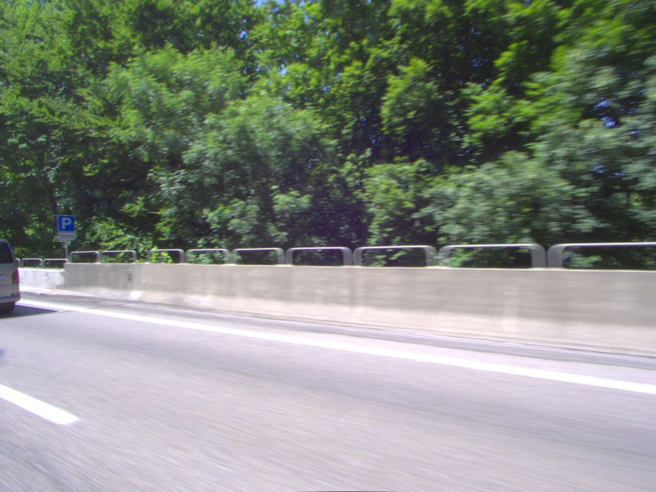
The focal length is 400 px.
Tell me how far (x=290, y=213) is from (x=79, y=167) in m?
18.0

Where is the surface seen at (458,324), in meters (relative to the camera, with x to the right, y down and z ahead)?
(2.34, 1.36, 7.11)

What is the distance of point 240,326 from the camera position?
858 cm

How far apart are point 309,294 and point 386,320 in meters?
2.02

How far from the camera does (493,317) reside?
6.86 meters

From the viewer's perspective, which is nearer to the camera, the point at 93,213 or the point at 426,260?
the point at 426,260

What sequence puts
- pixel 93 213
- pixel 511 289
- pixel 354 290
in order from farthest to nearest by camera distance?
1. pixel 93 213
2. pixel 354 290
3. pixel 511 289

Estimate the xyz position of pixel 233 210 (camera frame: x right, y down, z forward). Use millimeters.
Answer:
(-3499, -1246, 15160)

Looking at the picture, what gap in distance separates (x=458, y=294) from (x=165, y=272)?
8.74 m

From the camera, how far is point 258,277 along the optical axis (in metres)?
10.0

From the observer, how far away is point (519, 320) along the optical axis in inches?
261

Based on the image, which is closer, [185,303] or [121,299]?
[185,303]

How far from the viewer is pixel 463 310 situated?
23.4 feet

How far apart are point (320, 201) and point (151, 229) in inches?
379

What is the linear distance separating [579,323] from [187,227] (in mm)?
17099

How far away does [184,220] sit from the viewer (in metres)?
24.3

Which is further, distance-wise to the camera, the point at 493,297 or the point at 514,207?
the point at 514,207

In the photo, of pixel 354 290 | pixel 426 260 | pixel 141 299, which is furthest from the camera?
pixel 426 260

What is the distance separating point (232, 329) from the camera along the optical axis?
8287 mm

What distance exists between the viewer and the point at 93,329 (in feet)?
27.8

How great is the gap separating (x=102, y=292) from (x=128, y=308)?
2985 mm

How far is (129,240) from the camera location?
70.3 ft

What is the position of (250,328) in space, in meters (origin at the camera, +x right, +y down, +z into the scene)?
(-1.59, 1.65, 8.39)
